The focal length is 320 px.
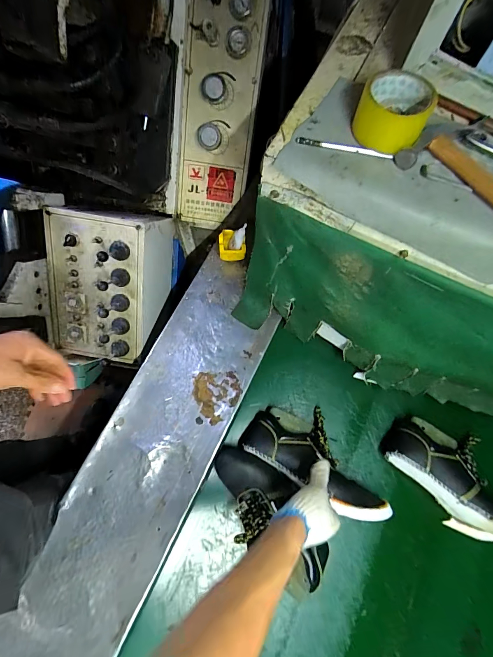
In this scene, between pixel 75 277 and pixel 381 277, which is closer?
pixel 381 277

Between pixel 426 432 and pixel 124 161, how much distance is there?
0.923 meters

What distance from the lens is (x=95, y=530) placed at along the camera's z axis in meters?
0.590

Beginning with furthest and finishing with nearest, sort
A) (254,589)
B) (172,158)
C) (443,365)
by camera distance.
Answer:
(172,158) > (443,365) > (254,589)

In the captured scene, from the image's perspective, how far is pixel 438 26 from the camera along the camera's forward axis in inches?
15.66

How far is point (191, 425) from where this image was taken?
0.649 metres

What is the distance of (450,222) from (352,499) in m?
0.482

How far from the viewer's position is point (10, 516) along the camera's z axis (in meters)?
0.494

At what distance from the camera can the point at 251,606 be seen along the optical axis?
1.117ft

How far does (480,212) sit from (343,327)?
297 mm

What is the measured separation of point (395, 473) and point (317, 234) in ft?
1.704

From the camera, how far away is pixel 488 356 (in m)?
0.533

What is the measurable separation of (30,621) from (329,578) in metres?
0.532

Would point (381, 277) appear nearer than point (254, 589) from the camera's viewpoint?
No

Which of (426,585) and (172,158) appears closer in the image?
(426,585)

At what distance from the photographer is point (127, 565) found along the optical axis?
56.6 centimetres

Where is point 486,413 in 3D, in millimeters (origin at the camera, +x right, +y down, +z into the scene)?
(531, 190, 702)

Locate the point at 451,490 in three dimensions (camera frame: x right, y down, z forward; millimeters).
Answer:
(377, 297, 583)

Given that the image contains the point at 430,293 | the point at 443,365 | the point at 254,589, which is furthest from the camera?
the point at 443,365

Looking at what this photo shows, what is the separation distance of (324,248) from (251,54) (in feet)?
1.804

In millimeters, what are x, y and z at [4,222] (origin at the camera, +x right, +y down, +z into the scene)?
(-528, -231, 693)

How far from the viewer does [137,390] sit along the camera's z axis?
0.673 meters

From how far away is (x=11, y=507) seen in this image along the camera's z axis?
50.5cm
